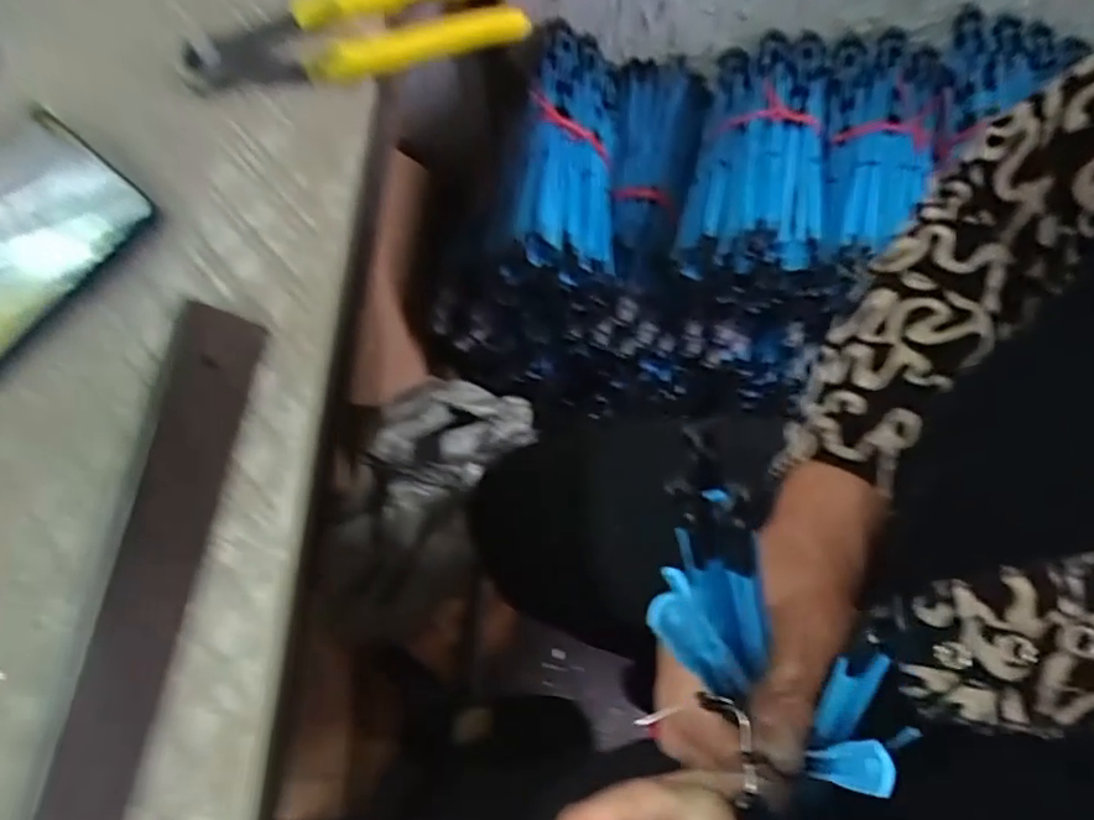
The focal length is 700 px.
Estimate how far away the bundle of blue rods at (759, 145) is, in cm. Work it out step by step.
Opposite edges: (766, 37), (761, 279)
True span: about 24.1 cm
Apparent span = sqrt((766 - 761)^2 + (279 - 37)^2) = 242 px
Depth = focal length * true span / apparent span = 700 * 24.1 / 242 = 69.7 cm
